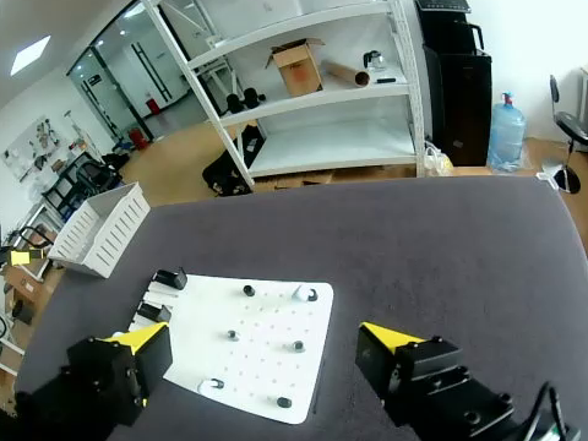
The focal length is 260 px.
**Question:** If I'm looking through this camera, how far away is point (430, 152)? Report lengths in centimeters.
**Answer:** Depth: 129.0 centimeters.

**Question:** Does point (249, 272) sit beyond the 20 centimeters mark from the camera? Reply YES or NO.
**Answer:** YES.

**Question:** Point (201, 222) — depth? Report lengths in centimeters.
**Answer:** It's 46.4 centimeters away.

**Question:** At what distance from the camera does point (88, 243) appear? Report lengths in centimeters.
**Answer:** It's roughly 60.4 centimeters from the lens.

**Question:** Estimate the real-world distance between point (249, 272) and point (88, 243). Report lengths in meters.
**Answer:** They're about 0.616 meters apart.

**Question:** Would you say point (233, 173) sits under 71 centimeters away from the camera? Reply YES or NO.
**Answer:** NO.

